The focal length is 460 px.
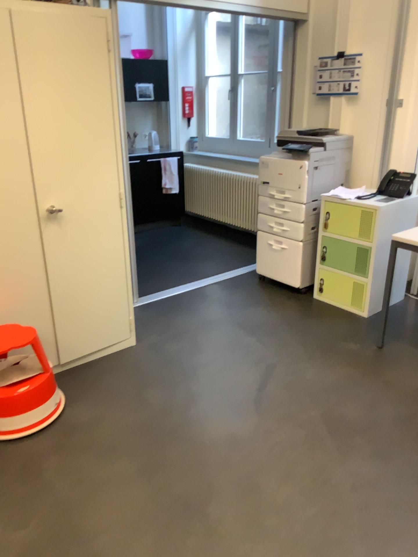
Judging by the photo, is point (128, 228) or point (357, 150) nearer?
point (128, 228)

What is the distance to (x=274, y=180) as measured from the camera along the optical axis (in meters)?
3.64

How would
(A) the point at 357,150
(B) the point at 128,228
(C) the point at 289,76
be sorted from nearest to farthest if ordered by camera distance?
(B) the point at 128,228
(A) the point at 357,150
(C) the point at 289,76

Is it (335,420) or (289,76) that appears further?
(289,76)

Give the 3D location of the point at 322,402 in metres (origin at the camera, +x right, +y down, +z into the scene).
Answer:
(0.59, 0.67, 2.38)

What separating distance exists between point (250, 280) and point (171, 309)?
0.85m

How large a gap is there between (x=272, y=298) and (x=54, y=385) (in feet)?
5.94

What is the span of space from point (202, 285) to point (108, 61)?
1988 millimetres

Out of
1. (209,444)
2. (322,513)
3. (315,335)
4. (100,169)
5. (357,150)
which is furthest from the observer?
(357,150)

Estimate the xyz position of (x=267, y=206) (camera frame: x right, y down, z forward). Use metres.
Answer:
(0.49, -0.53, 3.74)

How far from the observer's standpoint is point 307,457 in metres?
2.02

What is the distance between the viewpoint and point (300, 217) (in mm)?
3479

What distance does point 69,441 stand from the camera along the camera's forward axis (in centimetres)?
212

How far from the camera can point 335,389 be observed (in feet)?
8.16

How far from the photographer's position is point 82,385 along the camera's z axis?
2.54 m

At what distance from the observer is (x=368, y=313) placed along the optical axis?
3305 millimetres

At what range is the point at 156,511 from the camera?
5.75ft

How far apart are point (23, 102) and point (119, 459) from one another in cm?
168

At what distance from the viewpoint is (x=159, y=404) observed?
2.37 meters

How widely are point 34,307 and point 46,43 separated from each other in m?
1.30

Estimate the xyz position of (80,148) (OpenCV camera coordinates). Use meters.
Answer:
(-0.66, -0.64, 2.38)

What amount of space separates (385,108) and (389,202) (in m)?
0.85
